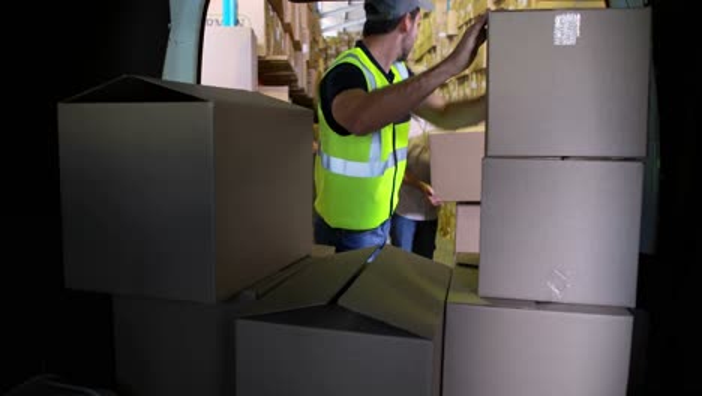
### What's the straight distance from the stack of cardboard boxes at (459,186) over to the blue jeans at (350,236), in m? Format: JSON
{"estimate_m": 0.73}

